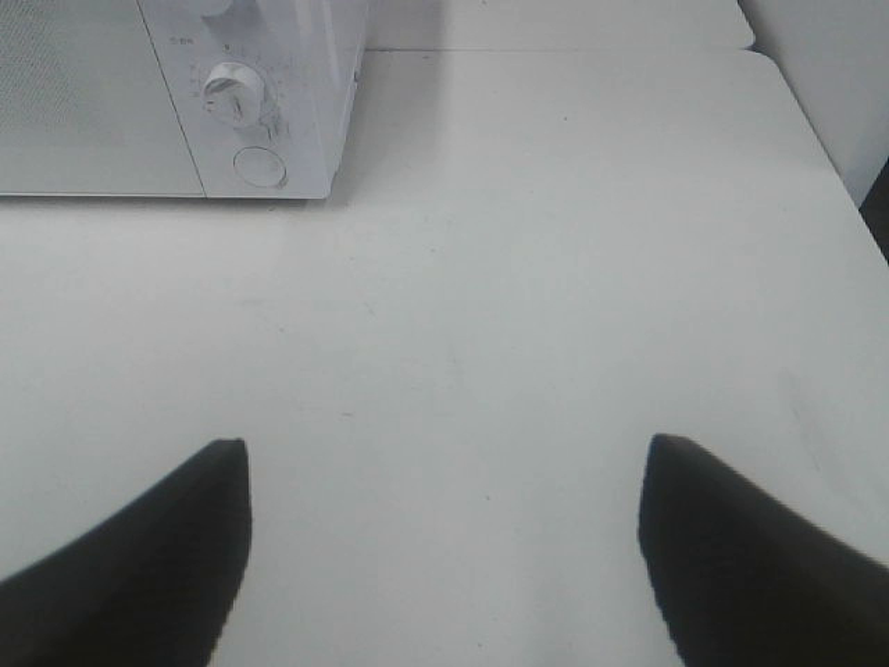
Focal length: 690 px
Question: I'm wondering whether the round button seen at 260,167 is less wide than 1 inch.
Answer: Nope

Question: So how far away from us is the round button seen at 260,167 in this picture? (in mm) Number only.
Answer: 497

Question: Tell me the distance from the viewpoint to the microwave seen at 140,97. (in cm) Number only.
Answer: 45.8

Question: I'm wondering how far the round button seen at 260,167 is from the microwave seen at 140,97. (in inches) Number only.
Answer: 3.4

